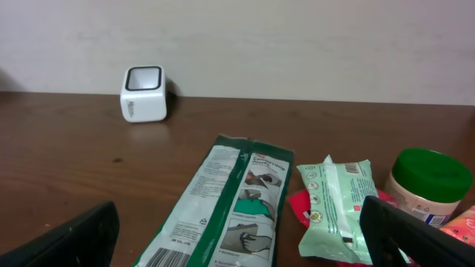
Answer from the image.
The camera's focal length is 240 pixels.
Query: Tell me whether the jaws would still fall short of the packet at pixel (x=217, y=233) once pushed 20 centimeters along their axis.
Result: no
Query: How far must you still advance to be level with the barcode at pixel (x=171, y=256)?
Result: 9.5 centimeters
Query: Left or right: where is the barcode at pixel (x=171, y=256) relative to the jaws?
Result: left
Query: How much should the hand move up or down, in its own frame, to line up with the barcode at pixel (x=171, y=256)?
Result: 14.2 centimeters down
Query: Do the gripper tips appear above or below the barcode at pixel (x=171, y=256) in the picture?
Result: above
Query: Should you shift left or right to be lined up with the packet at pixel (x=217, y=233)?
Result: left
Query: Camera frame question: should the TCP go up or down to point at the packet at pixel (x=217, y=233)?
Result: down
